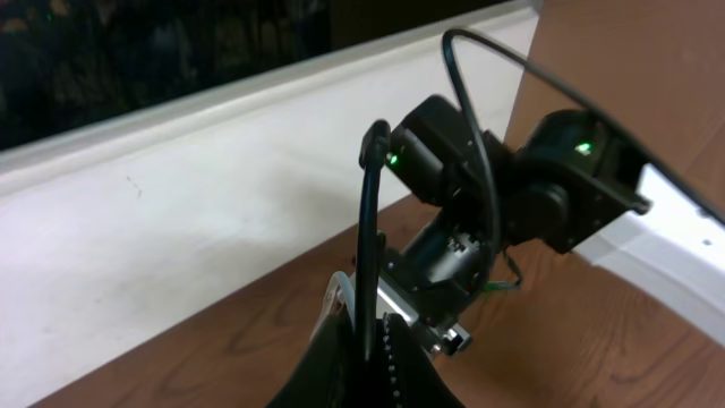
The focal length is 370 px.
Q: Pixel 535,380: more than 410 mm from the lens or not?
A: yep
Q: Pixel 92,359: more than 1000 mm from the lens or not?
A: nope
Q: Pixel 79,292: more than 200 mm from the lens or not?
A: yep
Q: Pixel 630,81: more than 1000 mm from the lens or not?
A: nope
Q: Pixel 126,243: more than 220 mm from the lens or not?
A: yep
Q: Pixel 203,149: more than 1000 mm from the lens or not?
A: nope
